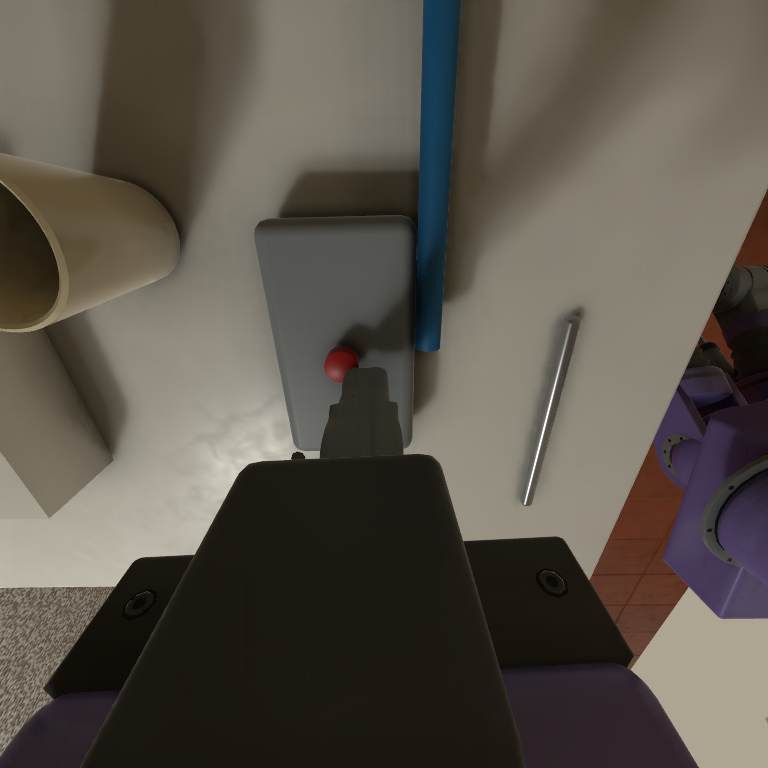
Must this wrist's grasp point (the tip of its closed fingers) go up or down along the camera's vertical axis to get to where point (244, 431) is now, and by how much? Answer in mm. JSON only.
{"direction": "down", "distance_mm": 36}

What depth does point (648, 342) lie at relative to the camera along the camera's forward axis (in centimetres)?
20.7

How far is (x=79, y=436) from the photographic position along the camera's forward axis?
22.6cm

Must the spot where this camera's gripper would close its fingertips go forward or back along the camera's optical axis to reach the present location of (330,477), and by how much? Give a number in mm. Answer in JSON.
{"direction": "back", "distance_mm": 123}

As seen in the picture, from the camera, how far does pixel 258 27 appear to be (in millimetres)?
140

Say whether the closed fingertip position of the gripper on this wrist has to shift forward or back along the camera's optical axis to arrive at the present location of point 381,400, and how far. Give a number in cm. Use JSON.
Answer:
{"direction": "back", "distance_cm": 3.7}

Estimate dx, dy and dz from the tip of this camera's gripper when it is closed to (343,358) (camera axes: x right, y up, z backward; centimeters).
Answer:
(-1.2, 1.2, 0.3)

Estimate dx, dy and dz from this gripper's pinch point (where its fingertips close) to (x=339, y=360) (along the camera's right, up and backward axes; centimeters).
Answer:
(-1.4, 1.1, 0.3)

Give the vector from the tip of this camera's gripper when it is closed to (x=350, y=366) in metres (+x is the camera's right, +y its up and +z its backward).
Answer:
(-0.008, 0.008, 0.002)

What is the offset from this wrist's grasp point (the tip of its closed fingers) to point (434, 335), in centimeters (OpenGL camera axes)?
(3.6, 2.5, -0.3)

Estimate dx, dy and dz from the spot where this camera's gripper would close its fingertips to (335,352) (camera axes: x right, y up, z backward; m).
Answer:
(-0.016, 0.015, 0.004)

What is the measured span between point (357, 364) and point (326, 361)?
1.6 centimetres

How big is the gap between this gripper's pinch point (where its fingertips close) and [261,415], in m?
0.106

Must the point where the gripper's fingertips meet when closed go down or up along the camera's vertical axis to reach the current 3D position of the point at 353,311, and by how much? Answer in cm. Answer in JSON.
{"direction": "up", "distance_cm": 3.7}

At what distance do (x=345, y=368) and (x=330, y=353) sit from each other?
1.1 centimetres

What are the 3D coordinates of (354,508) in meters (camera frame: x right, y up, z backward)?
(-0.004, -0.016, -0.041)

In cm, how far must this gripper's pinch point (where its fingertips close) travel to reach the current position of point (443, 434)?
9.9

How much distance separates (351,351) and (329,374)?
0.055 feet

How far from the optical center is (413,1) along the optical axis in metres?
0.136

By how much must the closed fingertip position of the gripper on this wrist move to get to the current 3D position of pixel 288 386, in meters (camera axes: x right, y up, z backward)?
(-0.047, -0.002, -0.021)
